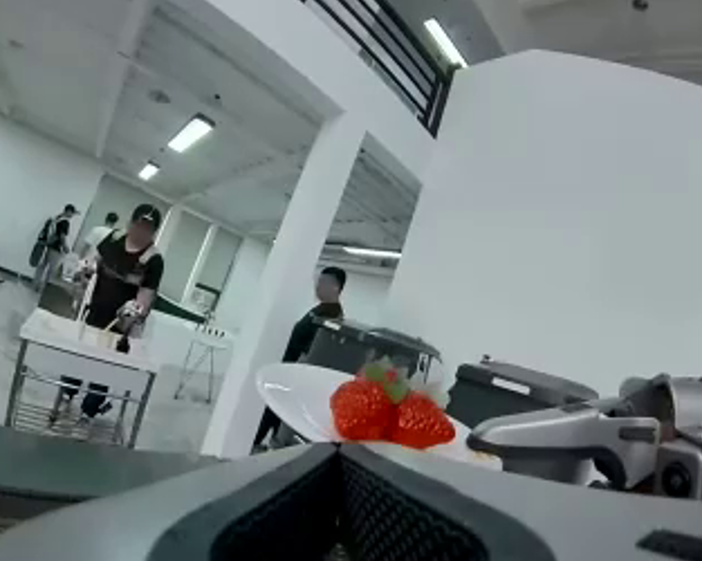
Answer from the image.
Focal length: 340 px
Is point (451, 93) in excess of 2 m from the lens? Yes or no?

yes

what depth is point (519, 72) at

around 2.36 m

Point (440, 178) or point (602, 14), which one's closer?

point (440, 178)

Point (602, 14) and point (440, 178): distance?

around 3.66 m

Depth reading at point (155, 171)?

around 4.38 m

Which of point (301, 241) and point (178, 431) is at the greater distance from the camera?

point (178, 431)

